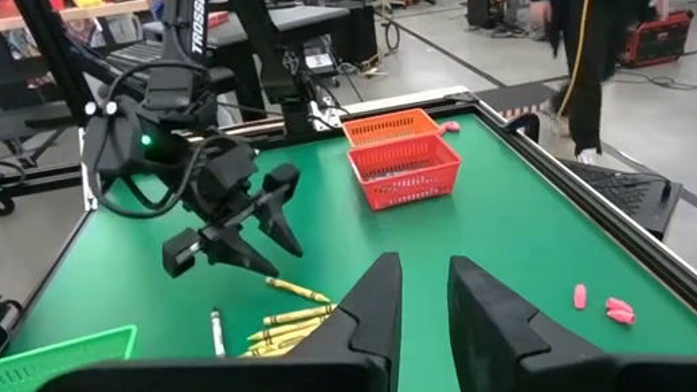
What movement along the gripper's own three axes takes its tips to the yellow crayon seen at (275, 283)? Give it in millimeters. Just the number. Use signs: + is left and up and forward. -> +140, -222, +358
